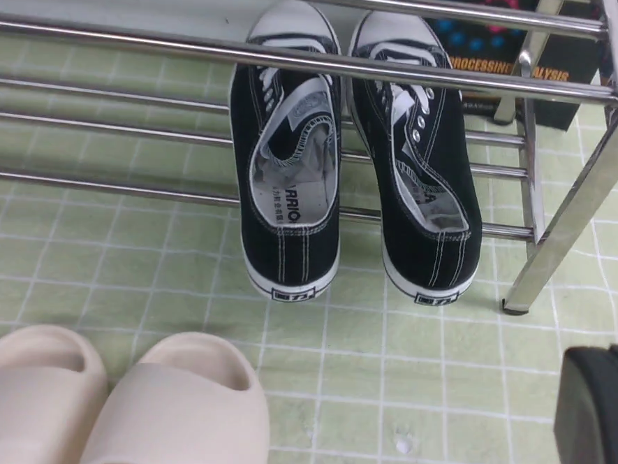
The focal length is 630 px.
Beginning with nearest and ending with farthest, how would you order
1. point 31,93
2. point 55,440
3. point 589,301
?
1. point 55,440
2. point 589,301
3. point 31,93

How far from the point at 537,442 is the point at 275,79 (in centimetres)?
33.0

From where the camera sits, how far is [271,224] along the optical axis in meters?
0.398

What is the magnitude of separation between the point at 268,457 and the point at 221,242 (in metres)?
0.197

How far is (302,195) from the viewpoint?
1.348 ft

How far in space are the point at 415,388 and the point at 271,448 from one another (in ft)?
0.387

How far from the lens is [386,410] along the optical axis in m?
0.477

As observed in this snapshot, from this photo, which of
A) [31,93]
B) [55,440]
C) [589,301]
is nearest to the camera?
[55,440]

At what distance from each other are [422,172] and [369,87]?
95 millimetres

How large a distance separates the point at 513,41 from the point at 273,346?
0.339 meters

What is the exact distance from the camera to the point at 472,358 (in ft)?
1.642

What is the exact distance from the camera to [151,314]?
531 millimetres

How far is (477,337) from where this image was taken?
51.1 cm

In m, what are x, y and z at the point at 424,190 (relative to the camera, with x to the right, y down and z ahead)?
(0.076, -0.028, 0.417)

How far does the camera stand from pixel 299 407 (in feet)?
1.579

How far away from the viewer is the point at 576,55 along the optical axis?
0.563m

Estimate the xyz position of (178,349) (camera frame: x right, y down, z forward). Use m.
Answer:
(-0.099, 0.089, 0.488)

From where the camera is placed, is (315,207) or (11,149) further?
(11,149)

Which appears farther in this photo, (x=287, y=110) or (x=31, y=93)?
(x=31, y=93)

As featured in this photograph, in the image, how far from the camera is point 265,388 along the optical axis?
19.31 inches

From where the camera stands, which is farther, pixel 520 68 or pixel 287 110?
pixel 520 68

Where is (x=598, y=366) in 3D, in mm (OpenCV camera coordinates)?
(45, 21, 96)

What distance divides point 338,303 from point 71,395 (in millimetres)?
213
